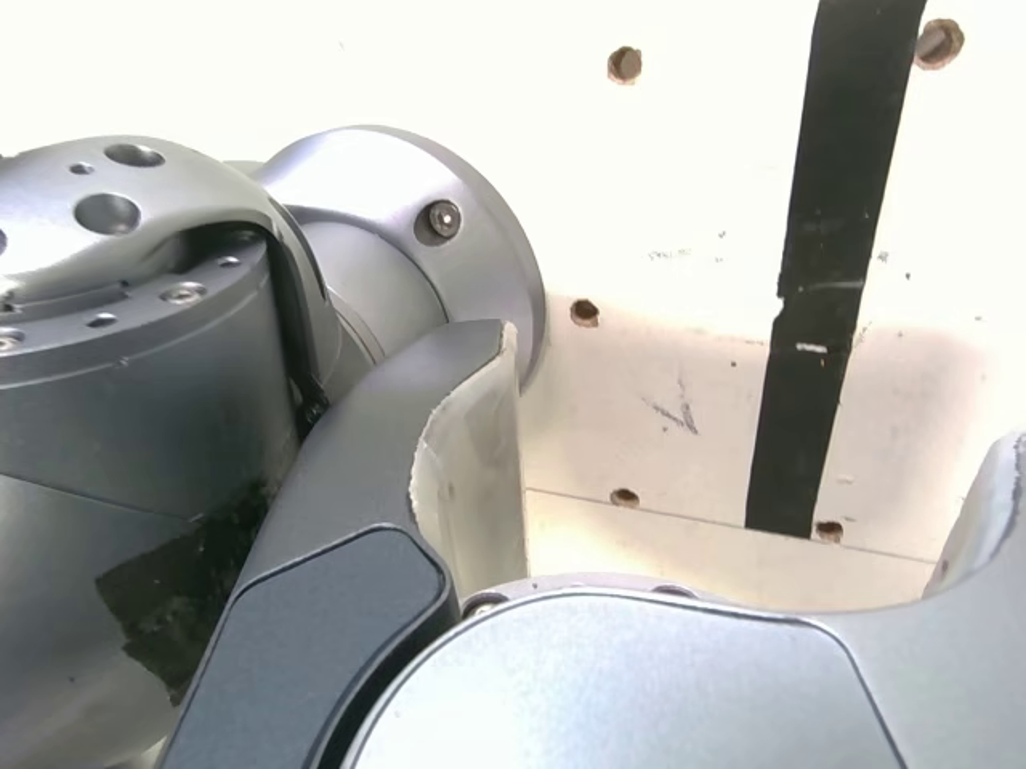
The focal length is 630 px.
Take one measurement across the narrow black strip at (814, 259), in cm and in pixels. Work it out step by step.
Physical size ≈ 2.0 cm
Edges: (784, 253), (866, 270)
Size in pixels = √((866 − 784)² + (270 − 253)²) = 84 px
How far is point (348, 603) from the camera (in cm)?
6.7
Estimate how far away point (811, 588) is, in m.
0.21
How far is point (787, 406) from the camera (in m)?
0.18
